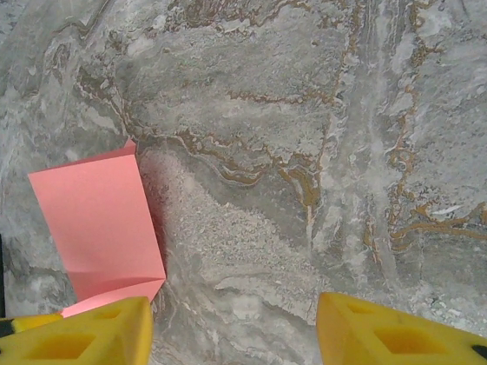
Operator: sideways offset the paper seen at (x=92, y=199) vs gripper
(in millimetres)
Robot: 105 mm left, approximately.
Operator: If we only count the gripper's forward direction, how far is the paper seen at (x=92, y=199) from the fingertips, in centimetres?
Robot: Around 15.6 cm forward.
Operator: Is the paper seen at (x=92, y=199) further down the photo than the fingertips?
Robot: No.
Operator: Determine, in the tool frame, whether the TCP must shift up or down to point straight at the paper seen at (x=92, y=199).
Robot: It's down.
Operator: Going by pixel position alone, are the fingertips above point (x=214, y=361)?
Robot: Yes.
